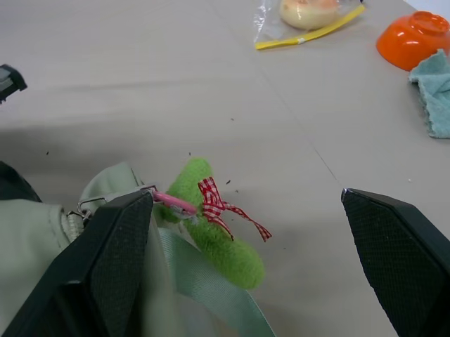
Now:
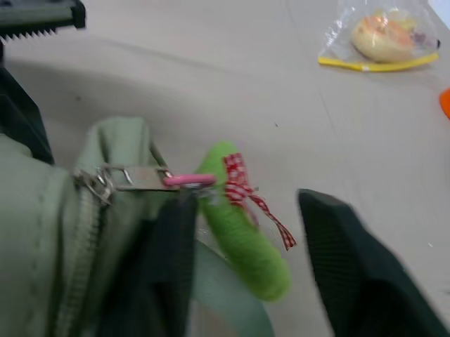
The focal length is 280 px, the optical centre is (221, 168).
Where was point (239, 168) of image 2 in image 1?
moved
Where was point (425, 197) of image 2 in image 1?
[384, 140]
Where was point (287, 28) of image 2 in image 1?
[219, 26]
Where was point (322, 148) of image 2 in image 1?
[279, 126]
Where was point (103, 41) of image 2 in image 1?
[54, 95]
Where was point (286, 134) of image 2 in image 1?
[243, 124]
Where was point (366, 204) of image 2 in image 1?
[332, 164]
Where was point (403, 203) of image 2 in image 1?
[365, 152]
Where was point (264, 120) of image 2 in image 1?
[220, 118]
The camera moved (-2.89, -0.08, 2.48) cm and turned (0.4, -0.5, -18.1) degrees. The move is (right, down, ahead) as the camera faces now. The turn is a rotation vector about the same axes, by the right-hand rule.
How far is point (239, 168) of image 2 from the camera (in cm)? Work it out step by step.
Match in image 1: it moved, so can't triangulate
Estimated depth ≈ 14.0 cm
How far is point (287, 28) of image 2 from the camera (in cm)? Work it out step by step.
Match in image 1: (219, 26)
Lens distortion: small
Corrected for the turn = (219, 26) rotated by (-0.4, 0.5, 18.1) degrees = (265, 35)
Parallax in x = 265 - 287 = -22 px
Pixels from centre = 265 - 221 = 44 px
Depth = (focal length * move right - pixels from centre * move ahead) / parallax = (280 * (-2.89) - 44 * 2.48) / (-22) = (-809.2 - 109.12) / (-22) = -918.32 / (-22) = 41.7 cm
